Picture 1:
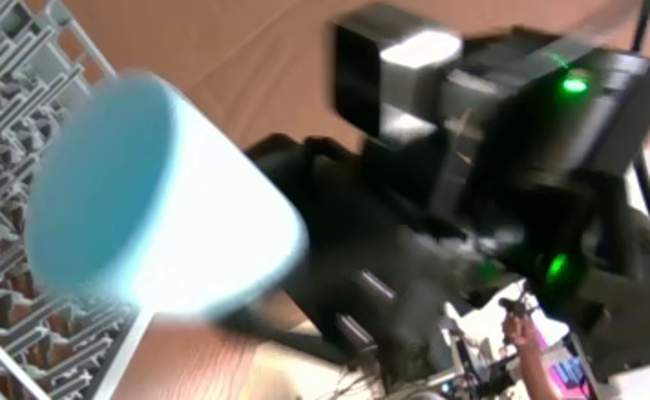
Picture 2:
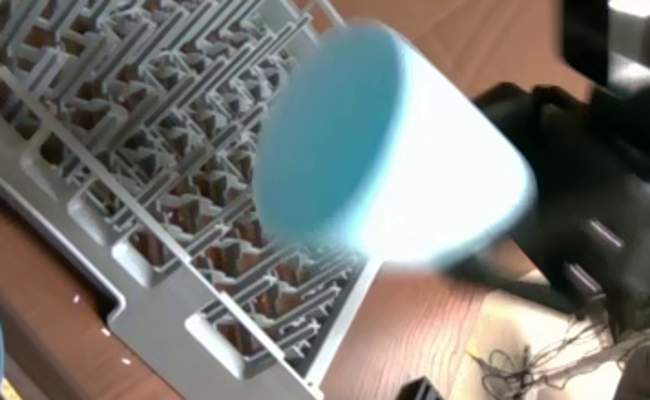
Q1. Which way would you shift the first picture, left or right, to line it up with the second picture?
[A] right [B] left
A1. [A] right

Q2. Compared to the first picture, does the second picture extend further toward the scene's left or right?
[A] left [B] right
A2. [A] left

